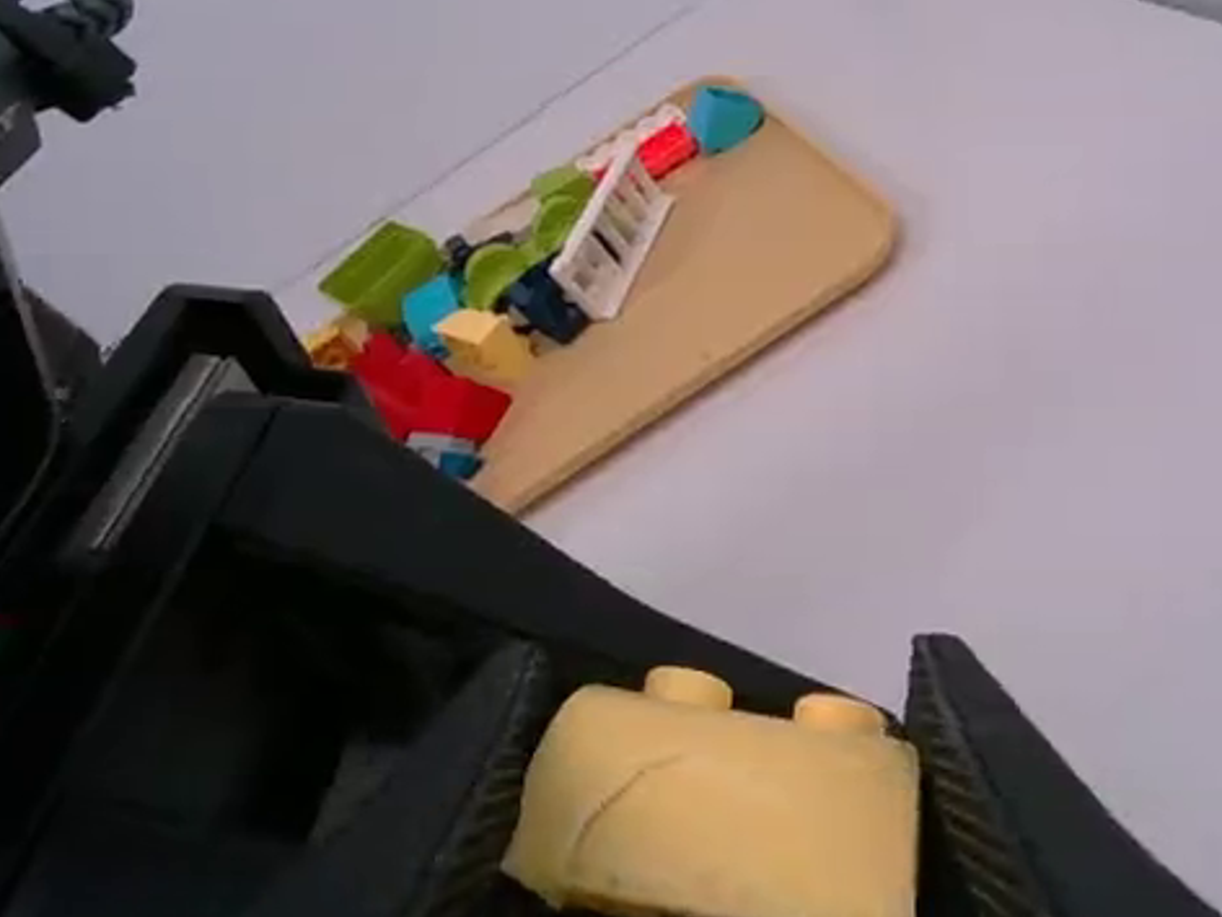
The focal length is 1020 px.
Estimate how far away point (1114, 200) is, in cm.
43.2
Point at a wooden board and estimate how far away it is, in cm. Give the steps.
Pixel: (793, 237)
Endpoints: (513, 404), (854, 174)
Size in pixels = √((854 - 513)² + (404 - 174)²) = 411 px
True size ≈ 21.1 cm
Depth = focal length · true size / size in pixels = 1020 · 21.1 / 411 = 52.4 cm
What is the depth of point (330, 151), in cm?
73.6
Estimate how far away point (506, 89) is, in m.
0.77
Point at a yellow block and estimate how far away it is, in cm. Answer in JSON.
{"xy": [726, 819], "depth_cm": 8.1}
